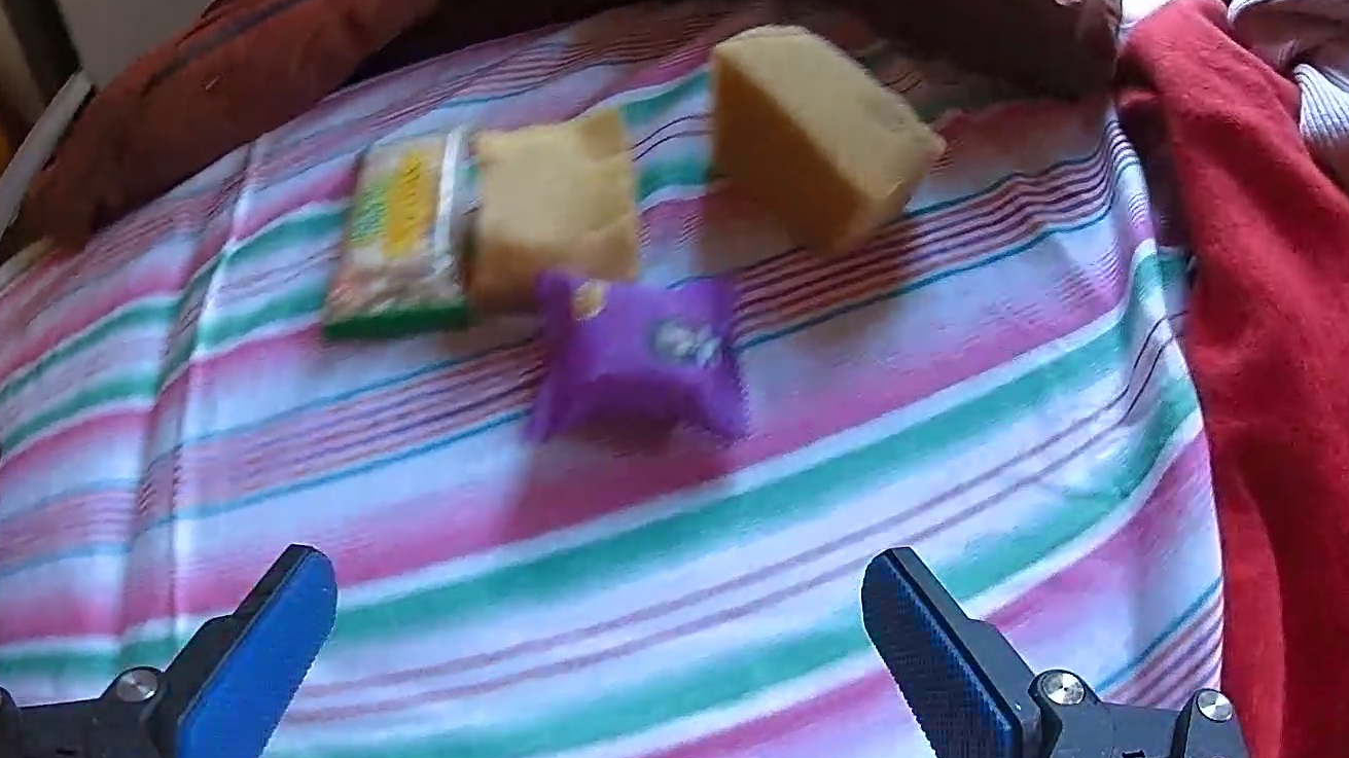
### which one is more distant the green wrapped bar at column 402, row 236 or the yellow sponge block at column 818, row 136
green wrapped bar

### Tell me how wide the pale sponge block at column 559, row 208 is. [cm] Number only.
5.8

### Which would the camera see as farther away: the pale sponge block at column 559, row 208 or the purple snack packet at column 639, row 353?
pale sponge block

